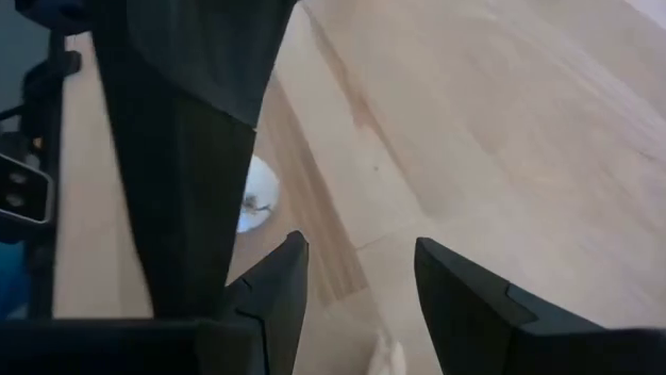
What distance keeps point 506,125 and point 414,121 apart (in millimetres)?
55

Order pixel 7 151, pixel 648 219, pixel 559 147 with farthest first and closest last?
pixel 7 151, pixel 559 147, pixel 648 219

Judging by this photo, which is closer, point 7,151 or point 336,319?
point 336,319

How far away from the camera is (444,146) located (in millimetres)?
209

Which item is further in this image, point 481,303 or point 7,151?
point 7,151

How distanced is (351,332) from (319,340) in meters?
0.017

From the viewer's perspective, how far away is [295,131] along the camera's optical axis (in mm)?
238

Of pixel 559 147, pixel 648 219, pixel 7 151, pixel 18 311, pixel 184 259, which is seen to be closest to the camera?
pixel 184 259

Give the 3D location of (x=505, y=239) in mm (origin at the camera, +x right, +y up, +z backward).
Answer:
(89, -27, -177)

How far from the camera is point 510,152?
198mm

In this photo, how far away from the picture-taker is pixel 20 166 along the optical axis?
24.0 cm

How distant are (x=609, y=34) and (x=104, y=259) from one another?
1.177ft

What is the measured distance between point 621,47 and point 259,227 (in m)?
0.253

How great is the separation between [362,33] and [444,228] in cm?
17.0

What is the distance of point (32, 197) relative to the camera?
0.238m

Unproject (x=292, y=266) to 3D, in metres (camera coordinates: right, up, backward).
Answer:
(-0.009, -0.018, -0.080)

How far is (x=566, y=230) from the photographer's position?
17.3cm

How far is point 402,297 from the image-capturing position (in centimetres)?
17.4

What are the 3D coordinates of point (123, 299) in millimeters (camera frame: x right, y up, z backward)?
(-126, -68, -207)

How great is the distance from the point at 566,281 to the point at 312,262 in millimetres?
126

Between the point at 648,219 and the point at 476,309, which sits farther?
the point at 648,219

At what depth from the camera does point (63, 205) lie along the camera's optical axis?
0.252 m

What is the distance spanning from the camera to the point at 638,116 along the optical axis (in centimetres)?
19.2
